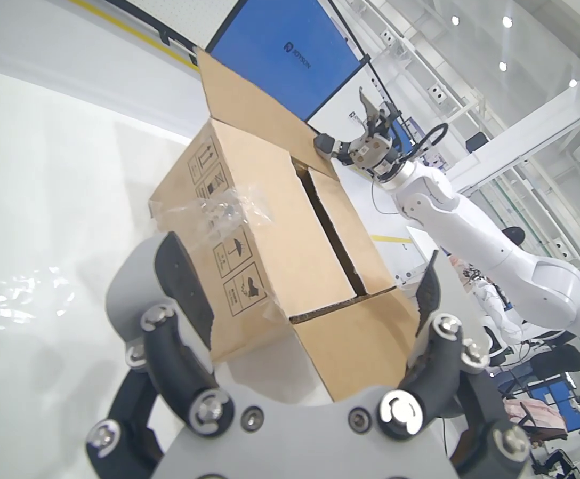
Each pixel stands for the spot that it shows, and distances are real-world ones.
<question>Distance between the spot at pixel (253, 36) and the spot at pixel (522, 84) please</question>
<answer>about 535.5 cm</answer>
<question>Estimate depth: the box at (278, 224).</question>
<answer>about 25.8 cm</answer>
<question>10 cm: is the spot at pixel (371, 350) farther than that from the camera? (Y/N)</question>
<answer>Y</answer>
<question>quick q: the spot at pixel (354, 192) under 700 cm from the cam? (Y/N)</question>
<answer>Y</answer>
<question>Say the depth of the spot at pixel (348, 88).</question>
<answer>about 290.7 cm</answer>
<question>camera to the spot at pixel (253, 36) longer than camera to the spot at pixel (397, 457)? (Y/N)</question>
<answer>Y</answer>
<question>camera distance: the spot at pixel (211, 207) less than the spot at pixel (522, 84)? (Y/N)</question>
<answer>Y</answer>
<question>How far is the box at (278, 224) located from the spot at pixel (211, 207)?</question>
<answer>about 6.9 cm</answer>
